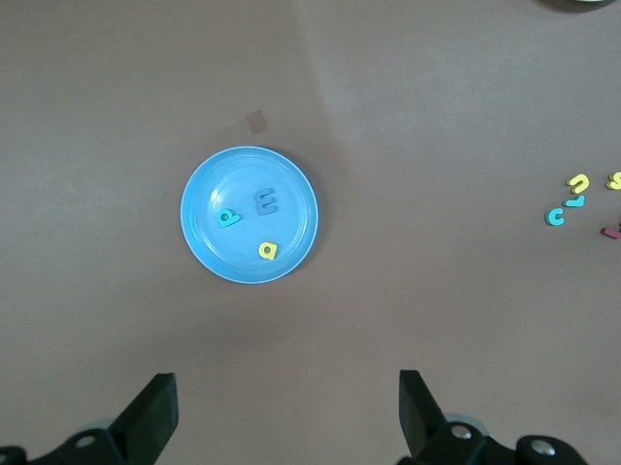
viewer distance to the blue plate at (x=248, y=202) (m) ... 0.553
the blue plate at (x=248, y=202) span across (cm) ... 19.7
